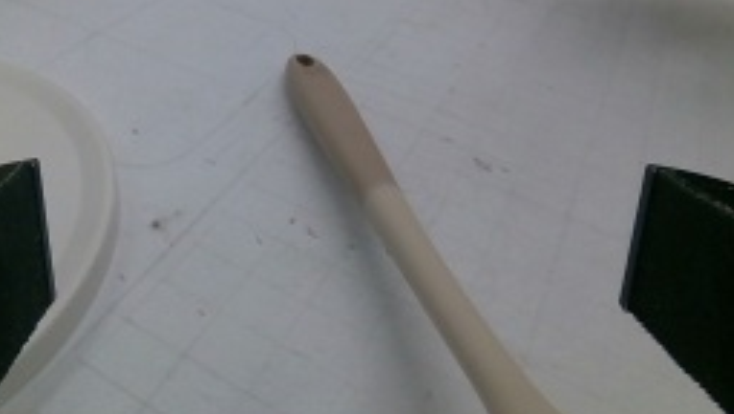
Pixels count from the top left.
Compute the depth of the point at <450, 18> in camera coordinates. 39.2 cm from the camera.
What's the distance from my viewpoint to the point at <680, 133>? It's roughly 33.9 cm from the lens.
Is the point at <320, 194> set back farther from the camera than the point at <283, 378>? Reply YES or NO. YES
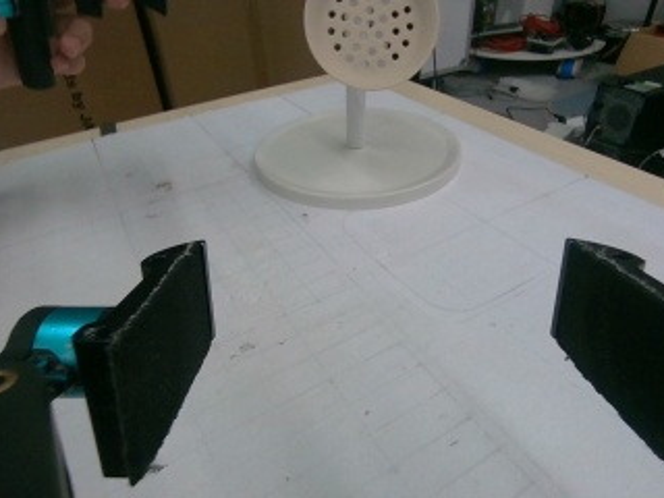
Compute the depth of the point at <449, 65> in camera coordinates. 262.0 cm from the camera.
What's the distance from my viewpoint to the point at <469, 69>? It's roughly 277.8 cm from the lens.
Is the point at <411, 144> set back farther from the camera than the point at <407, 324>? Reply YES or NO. YES
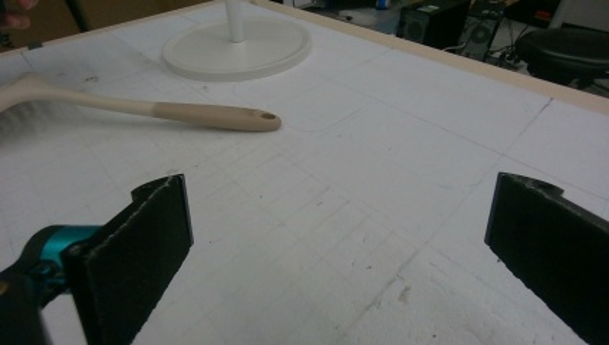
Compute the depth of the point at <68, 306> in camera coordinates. 17.9 cm from the camera.
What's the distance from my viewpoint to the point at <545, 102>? It's roughly 32.1 cm from the lens.
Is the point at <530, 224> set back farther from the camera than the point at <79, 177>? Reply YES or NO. NO
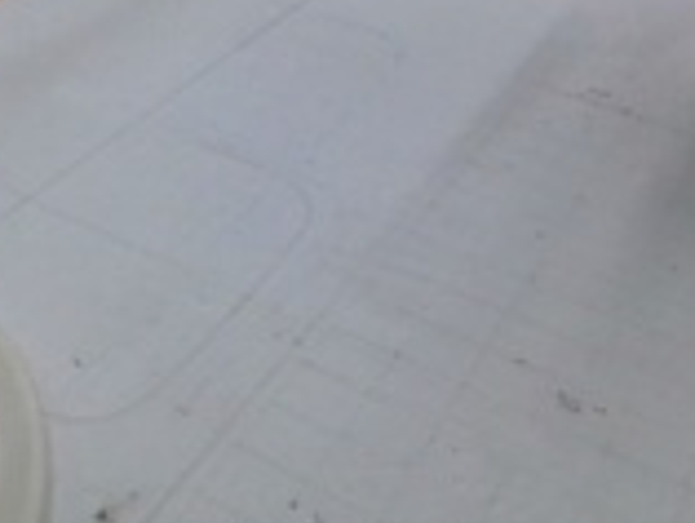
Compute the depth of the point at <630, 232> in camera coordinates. 38.3 cm from the camera.
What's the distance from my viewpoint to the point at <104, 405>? It's roughly 29.4 cm from the lens.
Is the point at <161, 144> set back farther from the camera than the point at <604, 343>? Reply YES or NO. YES
